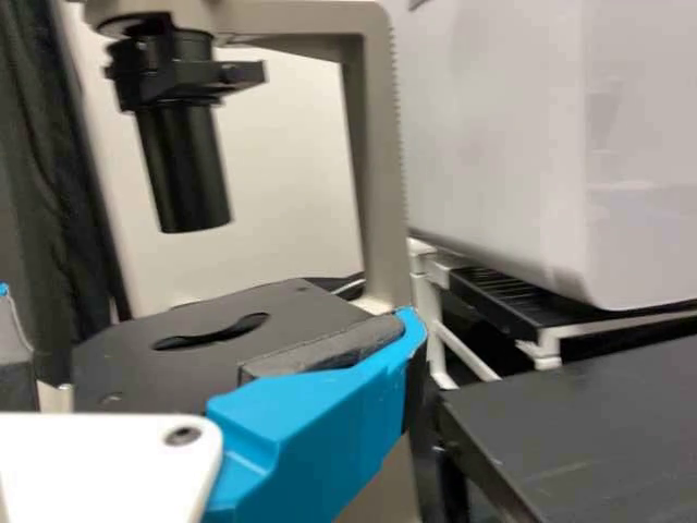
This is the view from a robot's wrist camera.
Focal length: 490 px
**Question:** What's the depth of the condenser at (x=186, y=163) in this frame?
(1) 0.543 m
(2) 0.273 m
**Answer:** 2

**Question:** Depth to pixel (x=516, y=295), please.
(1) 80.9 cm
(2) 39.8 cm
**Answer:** 2

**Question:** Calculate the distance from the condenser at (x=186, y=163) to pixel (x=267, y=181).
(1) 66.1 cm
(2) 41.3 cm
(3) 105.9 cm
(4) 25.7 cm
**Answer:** 1

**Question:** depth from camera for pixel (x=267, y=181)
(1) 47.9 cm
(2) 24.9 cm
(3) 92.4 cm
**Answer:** 3

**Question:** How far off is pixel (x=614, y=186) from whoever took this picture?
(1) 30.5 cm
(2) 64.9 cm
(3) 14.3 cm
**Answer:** 1

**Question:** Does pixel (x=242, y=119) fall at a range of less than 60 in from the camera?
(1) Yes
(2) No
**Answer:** 1

